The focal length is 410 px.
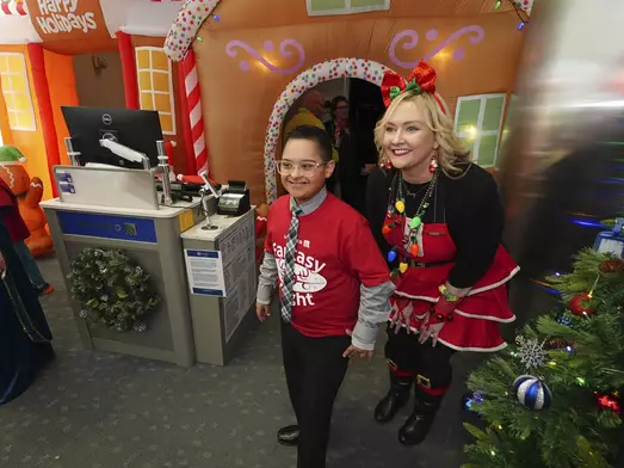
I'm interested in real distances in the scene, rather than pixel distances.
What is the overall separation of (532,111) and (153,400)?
108 inches

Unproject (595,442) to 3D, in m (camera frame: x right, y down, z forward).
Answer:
(0.66, 0.48, 0.95)

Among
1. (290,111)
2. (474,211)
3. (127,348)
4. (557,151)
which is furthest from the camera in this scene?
(290,111)

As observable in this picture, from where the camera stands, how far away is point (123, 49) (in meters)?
3.67

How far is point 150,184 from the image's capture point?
7.19 feet

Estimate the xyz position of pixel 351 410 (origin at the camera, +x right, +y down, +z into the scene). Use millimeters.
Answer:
(221, 998, 2302)

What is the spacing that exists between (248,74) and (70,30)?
2.06 meters

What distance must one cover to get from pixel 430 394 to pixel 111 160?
7.26 ft

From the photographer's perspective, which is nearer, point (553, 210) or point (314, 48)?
point (553, 210)

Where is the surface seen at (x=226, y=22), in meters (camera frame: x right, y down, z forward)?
(-0.63, -1.54, 2.94)

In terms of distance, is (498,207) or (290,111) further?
(290,111)

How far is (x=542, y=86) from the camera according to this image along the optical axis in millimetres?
2250

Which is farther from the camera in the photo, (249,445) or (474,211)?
(249,445)

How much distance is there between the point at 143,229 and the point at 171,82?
6.55ft

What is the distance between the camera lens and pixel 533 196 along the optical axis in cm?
227

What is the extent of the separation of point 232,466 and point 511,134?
257 centimetres

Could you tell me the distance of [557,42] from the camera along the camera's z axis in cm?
211

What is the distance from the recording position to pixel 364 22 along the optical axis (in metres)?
2.84

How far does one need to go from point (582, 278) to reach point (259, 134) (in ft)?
8.45

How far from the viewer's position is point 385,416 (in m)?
2.21

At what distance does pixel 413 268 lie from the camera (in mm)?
1757

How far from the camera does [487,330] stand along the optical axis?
70.2 inches

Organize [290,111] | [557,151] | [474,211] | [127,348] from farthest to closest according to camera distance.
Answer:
[290,111] > [127,348] > [557,151] > [474,211]
